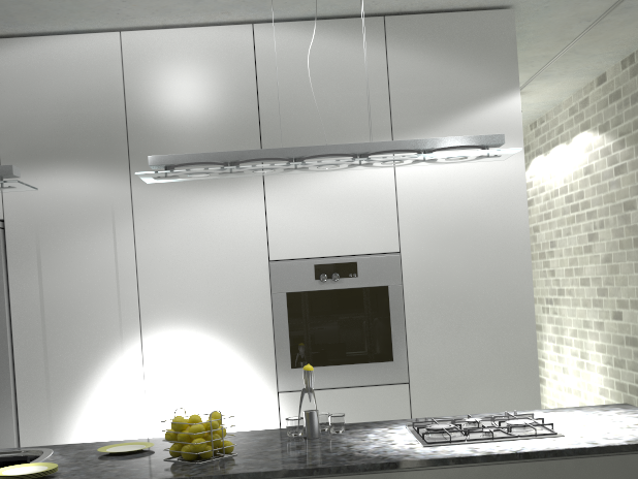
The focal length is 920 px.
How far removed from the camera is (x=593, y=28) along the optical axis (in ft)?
18.2

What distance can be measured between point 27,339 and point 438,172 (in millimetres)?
2343

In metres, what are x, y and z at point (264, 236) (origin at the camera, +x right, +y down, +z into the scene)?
(-0.29, -0.01, 4.86)

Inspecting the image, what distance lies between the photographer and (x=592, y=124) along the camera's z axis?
7.10 metres

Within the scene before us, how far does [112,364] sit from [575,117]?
4467 millimetres

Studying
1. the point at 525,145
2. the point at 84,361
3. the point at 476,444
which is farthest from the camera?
the point at 525,145

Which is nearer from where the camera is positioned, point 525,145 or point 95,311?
point 95,311

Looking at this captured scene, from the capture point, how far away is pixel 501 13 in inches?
196

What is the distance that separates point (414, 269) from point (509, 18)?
4.73ft

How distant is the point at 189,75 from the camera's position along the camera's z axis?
4.90 metres

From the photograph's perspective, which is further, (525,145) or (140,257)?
(525,145)

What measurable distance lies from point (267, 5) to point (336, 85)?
547 mm

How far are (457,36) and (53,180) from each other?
7.47ft

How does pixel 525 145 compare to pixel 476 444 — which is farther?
pixel 525 145

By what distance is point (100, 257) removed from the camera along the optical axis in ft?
15.8

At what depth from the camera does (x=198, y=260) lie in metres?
4.84

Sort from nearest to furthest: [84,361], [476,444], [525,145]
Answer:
[476,444]
[84,361]
[525,145]

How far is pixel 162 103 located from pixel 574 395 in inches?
187

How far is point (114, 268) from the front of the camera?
483 cm

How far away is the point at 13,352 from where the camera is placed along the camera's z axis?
4790mm

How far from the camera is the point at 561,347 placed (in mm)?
8214

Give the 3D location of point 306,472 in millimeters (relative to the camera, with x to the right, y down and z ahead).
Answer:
(-42, 753, 2924)

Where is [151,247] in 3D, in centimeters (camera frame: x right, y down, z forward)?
(-89, 4, 484)
